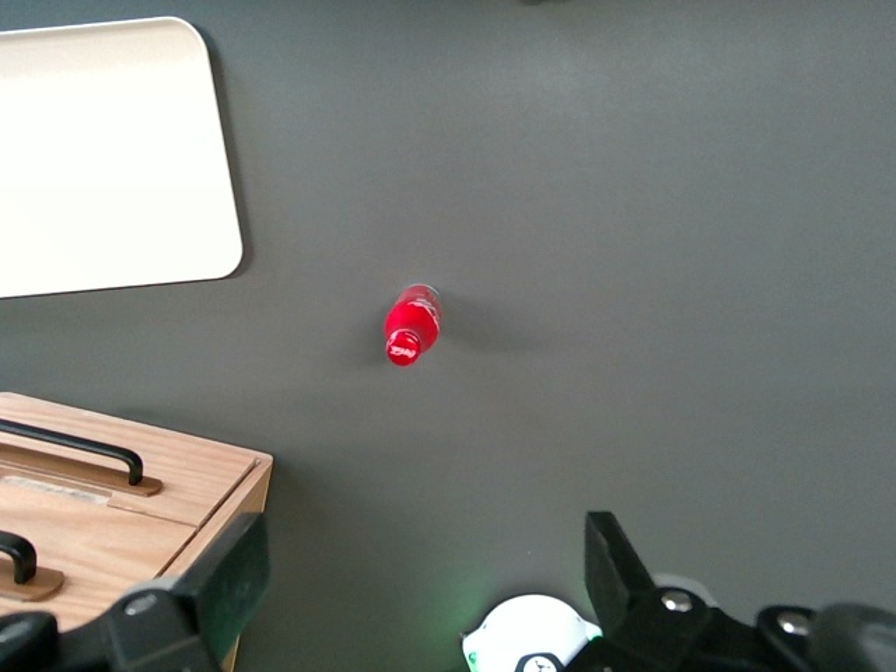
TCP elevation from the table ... 18.7 inches
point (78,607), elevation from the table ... 10.3 inches
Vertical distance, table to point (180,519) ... 6.0 inches
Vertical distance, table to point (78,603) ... 10.2 inches
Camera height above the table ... 24.1 inches
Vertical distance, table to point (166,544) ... 7.5 inches
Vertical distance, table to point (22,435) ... 4.3 inches
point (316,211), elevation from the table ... 0.0 inches
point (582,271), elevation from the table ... 0.0 inches
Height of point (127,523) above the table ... 6.8 inches
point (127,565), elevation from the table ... 8.7 inches
